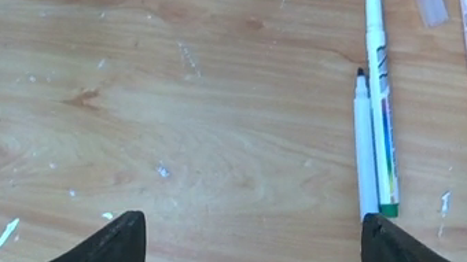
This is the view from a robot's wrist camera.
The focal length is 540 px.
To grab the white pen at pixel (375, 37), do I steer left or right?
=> Right
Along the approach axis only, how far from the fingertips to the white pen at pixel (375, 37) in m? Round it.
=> ~0.15 m
